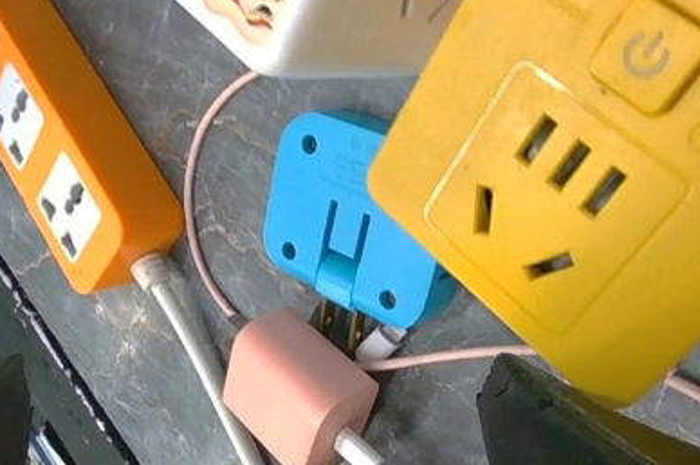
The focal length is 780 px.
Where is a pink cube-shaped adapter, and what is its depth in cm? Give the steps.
Location: (302, 395)
Endpoints: (235, 340), (338, 433)
Size in the image = √((338 - 235)² + (433 - 340)²) = 139 px
True size ≈ 4.4 cm
Distance from the camera = focal length · true size / size in the image = 780 · 4.4 / 139 = 24.7 cm
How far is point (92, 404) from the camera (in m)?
0.39
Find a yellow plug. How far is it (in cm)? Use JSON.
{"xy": [652, 112], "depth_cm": 10.4}
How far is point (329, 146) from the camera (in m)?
0.24
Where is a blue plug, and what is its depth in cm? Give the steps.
Location: (332, 238)
Endpoints: (297, 120), (385, 323)
Size in the image = √((385 - 297)² + (323 - 120)²) = 221 px
True size ≈ 6.8 cm
Distance from the camera = focal length · true size / size in the image = 780 · 6.8 / 221 = 24.0 cm
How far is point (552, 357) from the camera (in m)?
0.12
